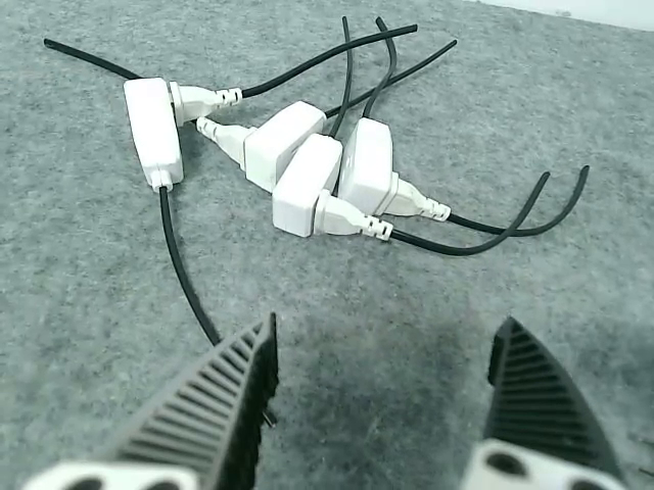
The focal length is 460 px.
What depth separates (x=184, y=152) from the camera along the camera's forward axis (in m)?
0.216

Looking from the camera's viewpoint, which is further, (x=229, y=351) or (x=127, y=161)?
(x=127, y=161)

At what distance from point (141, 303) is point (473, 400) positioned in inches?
5.45

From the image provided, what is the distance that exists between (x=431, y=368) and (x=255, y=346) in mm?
104

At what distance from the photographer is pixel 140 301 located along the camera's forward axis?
0.185m

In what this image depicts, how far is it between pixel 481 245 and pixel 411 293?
44mm

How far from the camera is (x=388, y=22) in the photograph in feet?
0.921

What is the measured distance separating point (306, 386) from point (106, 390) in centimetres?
7.3

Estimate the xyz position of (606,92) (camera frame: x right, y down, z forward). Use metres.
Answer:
(0.175, -0.092, 0.280)

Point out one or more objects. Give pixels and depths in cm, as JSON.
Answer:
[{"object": "white corded blocks", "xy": [307, 178], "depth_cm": 19.4}]

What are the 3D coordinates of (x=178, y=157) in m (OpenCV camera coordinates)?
(-0.060, -0.038, 0.200)

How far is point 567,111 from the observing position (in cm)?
26.9

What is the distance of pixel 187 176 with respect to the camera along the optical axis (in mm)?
212

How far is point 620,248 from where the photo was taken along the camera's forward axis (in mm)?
231

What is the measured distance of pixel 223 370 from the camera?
0.100 m

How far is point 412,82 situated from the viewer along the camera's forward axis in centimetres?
26.3

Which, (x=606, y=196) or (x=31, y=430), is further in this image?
(x=606, y=196)
